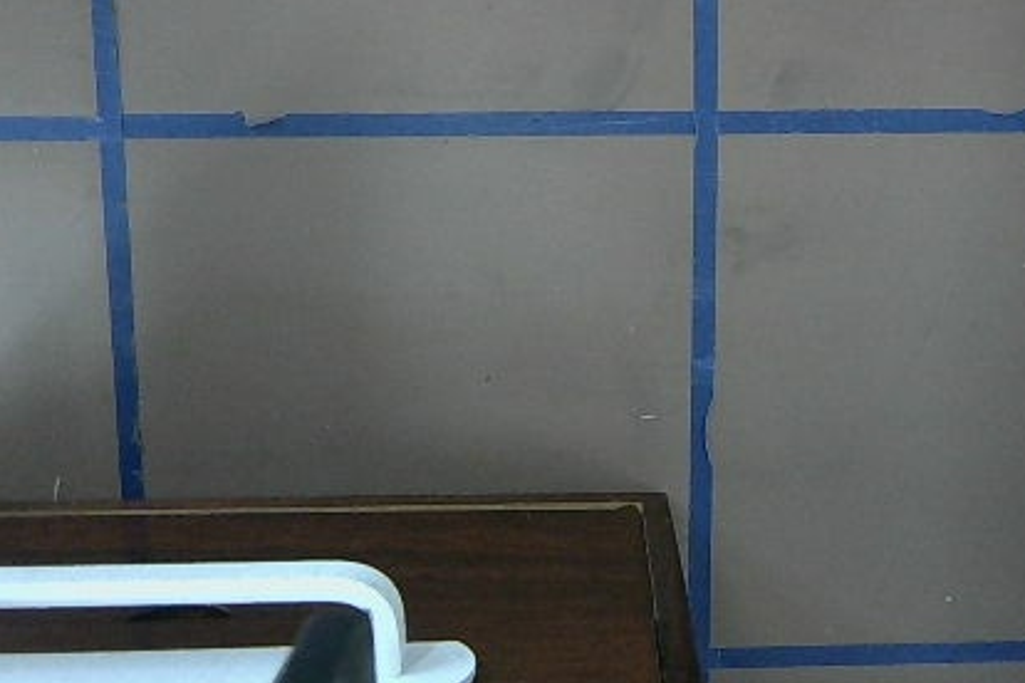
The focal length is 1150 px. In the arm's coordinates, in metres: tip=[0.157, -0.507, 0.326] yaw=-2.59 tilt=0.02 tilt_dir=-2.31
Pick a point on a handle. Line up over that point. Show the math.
Handle: pixel (419, 671)
Where the gripper would land: (643, 278)
Error right in the picture ≈ -0.071 m
Error up in the picture ≈ -0.091 m
Picture right, in the arm's axes = (cos(yaw), sin(yaw)) = (cos(-2.59), sin(-2.59)) = (-0.852, -0.524)
Picture up, in the arm's axes = (-sin(yaw), cos(yaw)) = (0.524, -0.852)
Move = error right × picture right + error up × picture up = -0.071 × (-0.852, -0.524) + (-0.091) × (0.524, -0.852) = (0.013, 0.115) m
Goal = tip + move = (0.157, -0.507) + (0.013, 0.115) = (0.170, -0.392) m
Distance to move = √(0.013² + 0.115²) = 0.116 m
Already lined up (within 0.02 m)? 0.116 ≥ 0.02, so no
